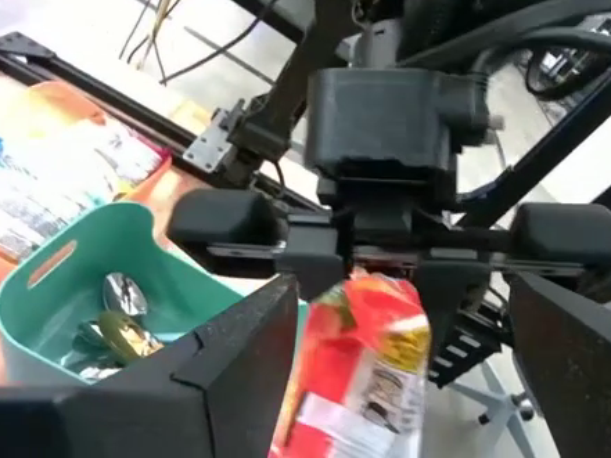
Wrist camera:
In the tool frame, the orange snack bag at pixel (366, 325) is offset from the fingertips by 1.0 cm left, 1.6 cm down and 0.9 cm forward.
